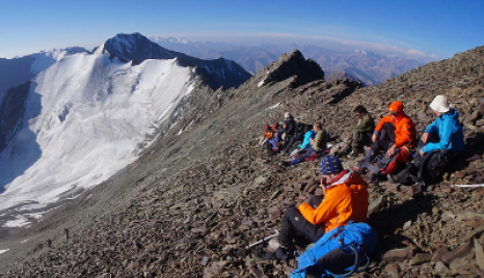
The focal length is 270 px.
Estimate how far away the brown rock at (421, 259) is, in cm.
416.0
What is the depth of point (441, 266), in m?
3.887
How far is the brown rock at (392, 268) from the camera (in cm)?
426.0
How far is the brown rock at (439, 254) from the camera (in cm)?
404.7
